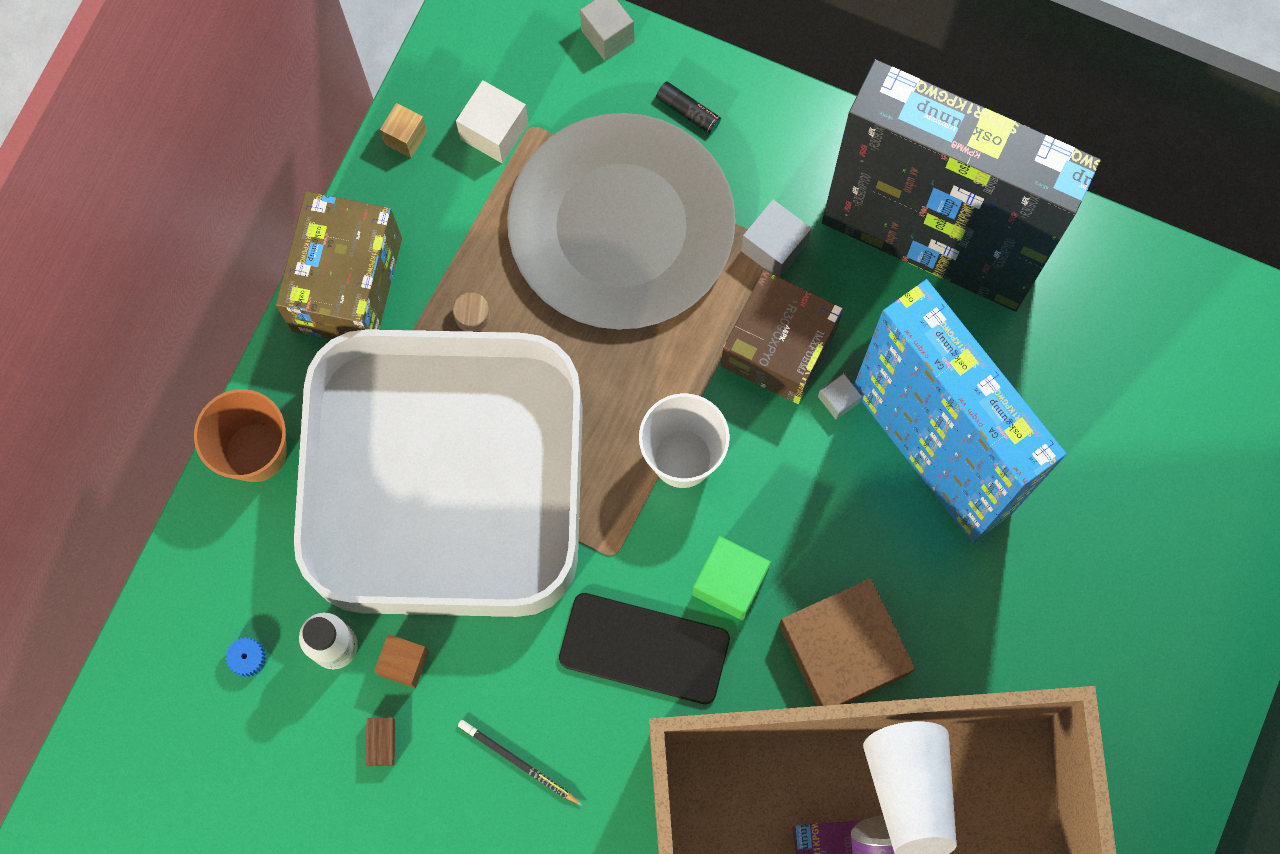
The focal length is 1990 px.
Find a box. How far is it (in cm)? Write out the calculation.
Position in the image: (781, 336)
Edges: (757, 383), (804, 289)
Span in pixels = √((804 − 757)² + (383 − 289)²) = 105 px
Physical span ≈ 10.5 cm
Depth = focal length × physical span / span in pixels = 1990 × 10.5 / 105 = 199.0 cm
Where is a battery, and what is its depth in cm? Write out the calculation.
Position in the image: (688, 107)
Edges: (660, 88), (716, 126)
Span in pixels = √((716 − 660)² + (126 − 88)²) = 68 px
Physical span ≈ 7.1 cm
Depth = focal length × physical span / span in pixels = 1990 × 7.1 / 68 = 207.8 cm
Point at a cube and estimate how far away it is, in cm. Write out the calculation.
Position in the image: (492, 121)
Edges: (465, 106), (519, 137)
Span in pixels = √((519 − 465)² + (137 − 106)²) = 62 px
Physical span ≈ 6.3 cm
Depth = focal length × physical span / span in pixels = 1990 × 6.3 / 62 = 202.2 cm
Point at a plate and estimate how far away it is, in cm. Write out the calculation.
Position in the image: (621, 221)
Edges: (507, 221), (734, 221)
Span in pixels = 734 − 507 = 227 px
Physical span ≈ 23.3 cm
Depth = focal length × physical span / span in pixels = 1990 × 23.3 / 227 = 204.3 cm
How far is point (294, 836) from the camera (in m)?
1.924
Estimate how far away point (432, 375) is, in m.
2.025
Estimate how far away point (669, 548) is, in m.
1.987
